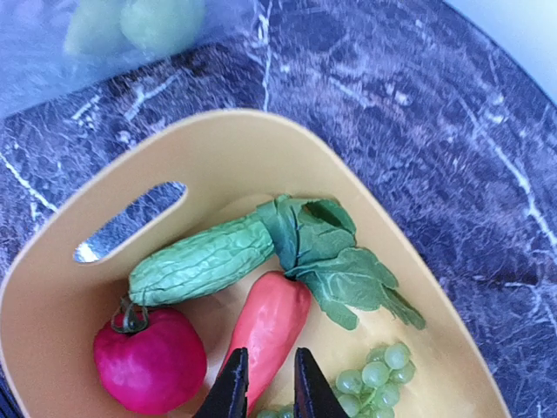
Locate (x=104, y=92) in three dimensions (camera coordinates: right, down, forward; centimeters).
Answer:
(-17.2, -12.1, 26.0)

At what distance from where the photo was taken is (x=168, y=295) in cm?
18.1

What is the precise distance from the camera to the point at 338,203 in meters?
0.14

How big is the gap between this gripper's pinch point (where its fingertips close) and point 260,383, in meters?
0.10

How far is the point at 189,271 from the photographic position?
180 mm

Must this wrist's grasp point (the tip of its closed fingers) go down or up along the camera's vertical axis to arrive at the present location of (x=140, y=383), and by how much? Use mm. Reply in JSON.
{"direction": "down", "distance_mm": 45}

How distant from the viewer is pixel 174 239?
0.20 m

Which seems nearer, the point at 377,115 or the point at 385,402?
the point at 385,402

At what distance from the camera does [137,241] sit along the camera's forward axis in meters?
0.17

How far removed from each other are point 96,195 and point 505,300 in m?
0.31

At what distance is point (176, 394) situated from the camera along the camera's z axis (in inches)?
5.50

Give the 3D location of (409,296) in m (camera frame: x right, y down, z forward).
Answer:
(0.066, 0.041, 0.128)

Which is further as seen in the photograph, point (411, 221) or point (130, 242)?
point (411, 221)

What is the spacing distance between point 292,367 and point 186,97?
0.24 m

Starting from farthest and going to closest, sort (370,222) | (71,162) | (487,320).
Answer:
1. (71,162)
2. (487,320)
3. (370,222)

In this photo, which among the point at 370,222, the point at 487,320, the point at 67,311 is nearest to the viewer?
the point at 370,222

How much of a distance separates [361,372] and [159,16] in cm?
32.7

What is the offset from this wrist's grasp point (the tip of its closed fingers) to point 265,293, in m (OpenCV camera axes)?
(-0.003, 0.000, 0.085)

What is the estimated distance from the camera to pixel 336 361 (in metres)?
0.20

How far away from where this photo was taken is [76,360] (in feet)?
0.47

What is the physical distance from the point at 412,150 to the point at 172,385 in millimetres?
244

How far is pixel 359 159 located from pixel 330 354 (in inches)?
6.02

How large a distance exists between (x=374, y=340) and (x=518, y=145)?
0.771 feet

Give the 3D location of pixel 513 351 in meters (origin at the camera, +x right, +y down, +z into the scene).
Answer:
(0.226, 0.131, 0.190)

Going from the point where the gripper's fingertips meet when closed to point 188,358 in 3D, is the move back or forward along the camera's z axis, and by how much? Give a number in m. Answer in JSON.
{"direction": "forward", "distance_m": 0.063}

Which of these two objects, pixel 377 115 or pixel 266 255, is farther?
pixel 377 115

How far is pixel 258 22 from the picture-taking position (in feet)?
0.85
